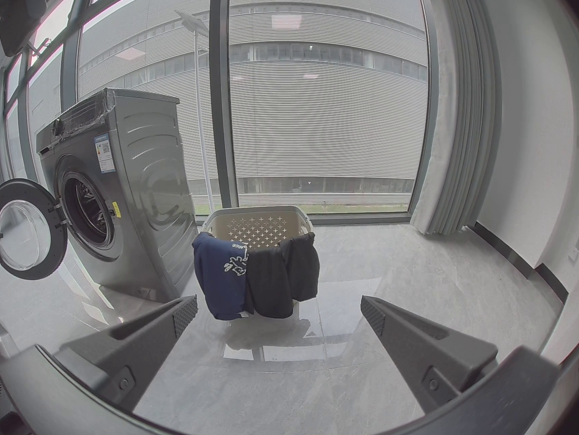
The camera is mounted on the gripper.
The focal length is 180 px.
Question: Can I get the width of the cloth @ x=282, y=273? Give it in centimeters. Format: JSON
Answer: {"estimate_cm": 24.0}

